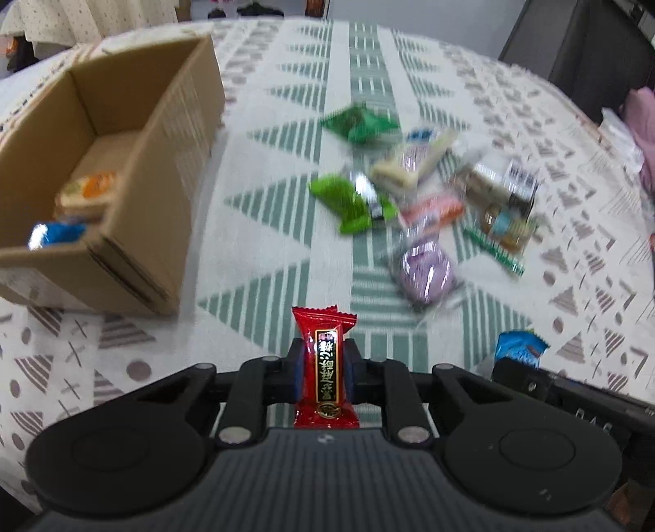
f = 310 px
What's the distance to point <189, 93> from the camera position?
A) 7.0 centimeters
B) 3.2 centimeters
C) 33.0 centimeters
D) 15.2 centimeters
D)
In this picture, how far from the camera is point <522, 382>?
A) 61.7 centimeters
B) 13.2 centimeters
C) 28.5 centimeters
B)
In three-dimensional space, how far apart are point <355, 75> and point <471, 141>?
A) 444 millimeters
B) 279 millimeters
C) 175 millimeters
C)
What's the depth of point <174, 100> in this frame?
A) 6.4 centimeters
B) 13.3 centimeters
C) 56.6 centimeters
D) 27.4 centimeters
B)
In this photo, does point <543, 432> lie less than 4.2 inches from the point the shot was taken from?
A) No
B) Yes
B)
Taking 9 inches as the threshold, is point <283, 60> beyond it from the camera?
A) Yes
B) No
A)
